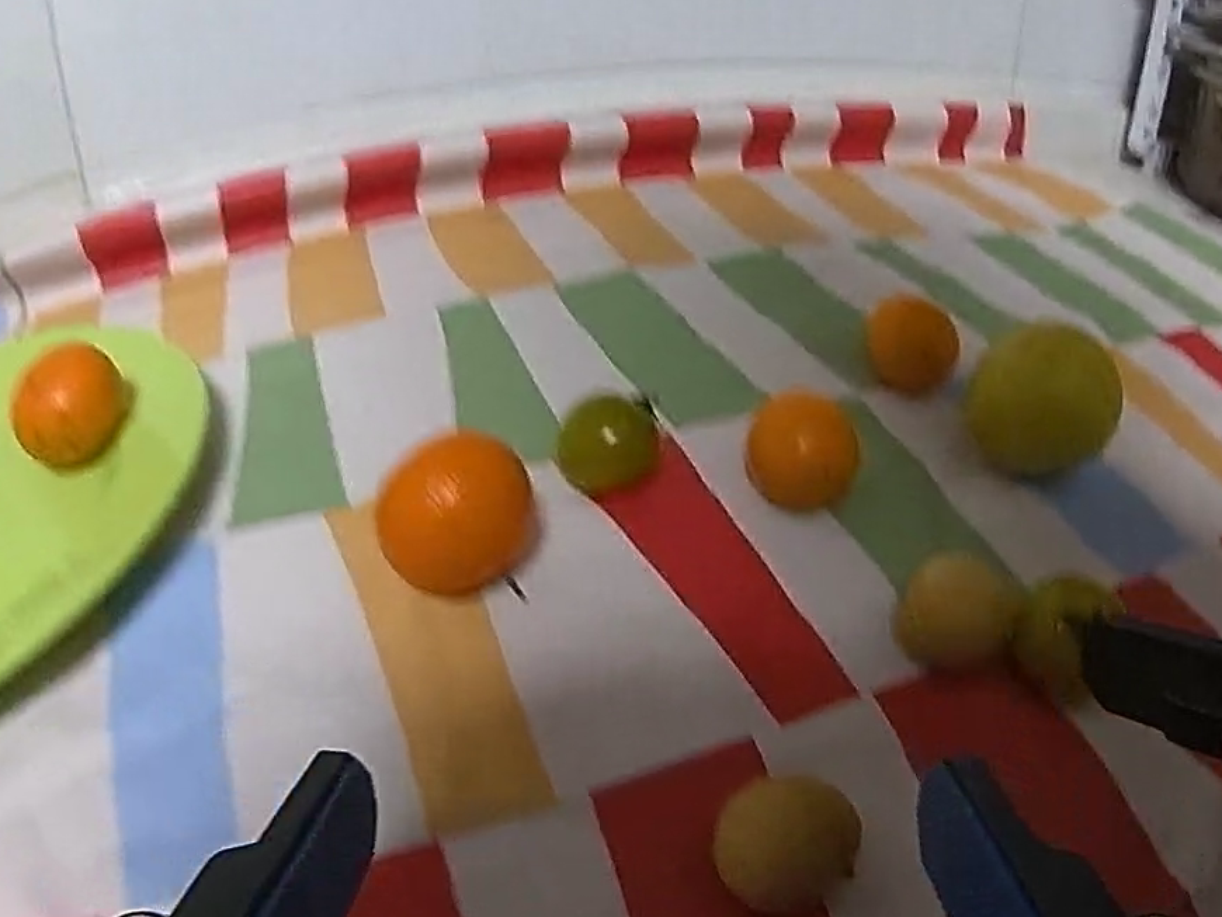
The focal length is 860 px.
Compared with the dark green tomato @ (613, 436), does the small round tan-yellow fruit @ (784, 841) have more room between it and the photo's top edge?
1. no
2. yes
2.
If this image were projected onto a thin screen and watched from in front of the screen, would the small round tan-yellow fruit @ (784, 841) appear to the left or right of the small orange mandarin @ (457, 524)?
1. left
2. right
2.
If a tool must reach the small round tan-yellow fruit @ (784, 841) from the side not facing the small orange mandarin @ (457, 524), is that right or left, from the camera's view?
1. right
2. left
1.
